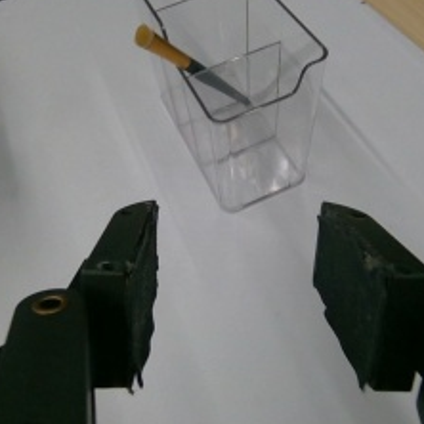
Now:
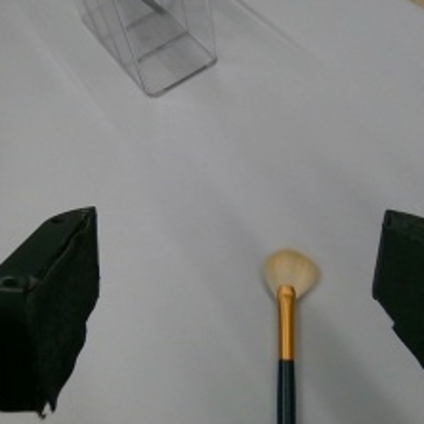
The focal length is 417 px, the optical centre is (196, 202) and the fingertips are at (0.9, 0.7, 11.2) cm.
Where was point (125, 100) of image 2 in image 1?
[196, 205]
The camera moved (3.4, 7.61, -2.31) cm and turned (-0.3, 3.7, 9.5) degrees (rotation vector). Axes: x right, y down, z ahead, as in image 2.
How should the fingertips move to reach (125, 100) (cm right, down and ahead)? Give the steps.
Same point in image 1: (196, 205)
Lens distortion: small
With the camera's turn undone = (196, 205) rotated by (0.3, -3.7, -9.5) degrees = (169, 205)
Disparity in y = 205 - 100 = 105 px
Pixels from centre = 205 - 202 = 3 px
Depth = (focal length * move down - pixels from centre * move ahead) / disparity = (417 * 7.61 - 3 * (-2.31)) / 105 = (3173.37 - (-6.93)) / 105 = 3180.3 / 105 = 30.3 cm
Right of the camera = (x - centre x) * depth / focal length = (125 - 196) * 30.3 / 417 = -5.2 cm
Down from the camera = (y - centre y) * depth / focal length = (100 - 202) * 30.3 / 417 = -7.4 cm
Offset = (right, down, depth) - fingertips = (-5.2, -7.4, 30.3) - (0.9, 0.7, 11.2) = (-6.1, -8.1, 19.1) cm
Between the fingers? no
